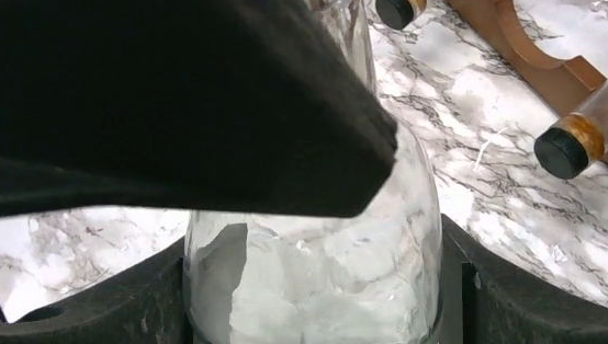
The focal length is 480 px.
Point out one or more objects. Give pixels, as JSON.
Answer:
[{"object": "clear glass wine bottle", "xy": [315, 323]}]

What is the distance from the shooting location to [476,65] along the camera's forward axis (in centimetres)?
34.4

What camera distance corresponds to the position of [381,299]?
93 millimetres

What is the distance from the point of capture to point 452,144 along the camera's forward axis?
0.32 m

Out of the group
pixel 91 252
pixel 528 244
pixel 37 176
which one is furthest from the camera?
pixel 91 252

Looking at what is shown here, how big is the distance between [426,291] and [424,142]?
0.23 meters

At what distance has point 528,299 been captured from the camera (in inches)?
3.03

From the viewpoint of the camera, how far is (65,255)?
355 mm

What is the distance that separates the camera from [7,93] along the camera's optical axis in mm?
39

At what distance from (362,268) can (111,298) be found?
4.5 centimetres

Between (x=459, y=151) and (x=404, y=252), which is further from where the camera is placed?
(x=459, y=151)

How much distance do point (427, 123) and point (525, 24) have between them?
0.12m

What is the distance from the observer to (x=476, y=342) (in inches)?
3.53

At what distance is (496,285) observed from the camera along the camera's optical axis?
0.09m

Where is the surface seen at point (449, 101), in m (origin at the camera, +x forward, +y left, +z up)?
(0.334, -0.105, 0.051)

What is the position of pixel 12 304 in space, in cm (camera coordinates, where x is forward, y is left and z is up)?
(34.6, 19.9, -9.1)

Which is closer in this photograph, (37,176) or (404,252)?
(37,176)
